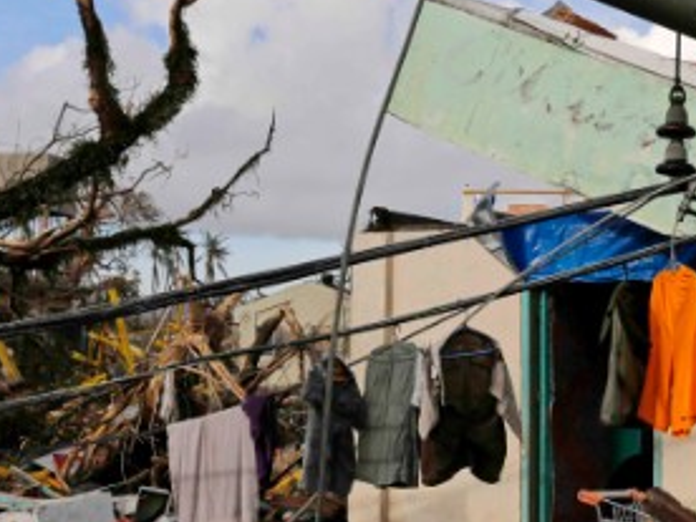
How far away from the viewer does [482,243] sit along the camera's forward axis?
999 centimetres

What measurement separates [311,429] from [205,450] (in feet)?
3.12

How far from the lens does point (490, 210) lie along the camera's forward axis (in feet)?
35.4

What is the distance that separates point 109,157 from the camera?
16.0 meters

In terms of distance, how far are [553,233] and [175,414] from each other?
4068 mm

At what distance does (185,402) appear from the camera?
14.0 meters

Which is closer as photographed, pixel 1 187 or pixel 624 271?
pixel 624 271

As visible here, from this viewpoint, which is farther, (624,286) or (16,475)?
(16,475)

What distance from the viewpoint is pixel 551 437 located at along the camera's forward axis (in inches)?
425

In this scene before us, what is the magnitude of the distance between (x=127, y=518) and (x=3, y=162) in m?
8.20

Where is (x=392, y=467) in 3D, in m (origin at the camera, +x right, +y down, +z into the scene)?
(0.32, 1.49, 8.86)

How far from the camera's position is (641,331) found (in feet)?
26.9

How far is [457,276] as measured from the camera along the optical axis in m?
11.1

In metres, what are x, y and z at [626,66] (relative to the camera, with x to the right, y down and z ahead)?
(1.97, -1.37, 8.51)

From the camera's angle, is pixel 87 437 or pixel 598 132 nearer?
pixel 598 132

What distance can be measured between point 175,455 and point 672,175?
483 centimetres

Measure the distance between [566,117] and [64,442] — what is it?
10049 mm

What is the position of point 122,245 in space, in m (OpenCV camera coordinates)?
(-2.99, -0.20, 16.90)

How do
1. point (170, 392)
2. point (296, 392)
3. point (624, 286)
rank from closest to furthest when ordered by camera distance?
point (624, 286) → point (170, 392) → point (296, 392)

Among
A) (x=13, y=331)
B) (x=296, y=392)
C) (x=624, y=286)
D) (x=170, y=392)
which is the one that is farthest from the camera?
(x=296, y=392)

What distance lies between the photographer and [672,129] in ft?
19.7

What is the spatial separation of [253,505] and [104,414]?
665 centimetres

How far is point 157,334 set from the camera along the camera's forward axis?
15.6 meters
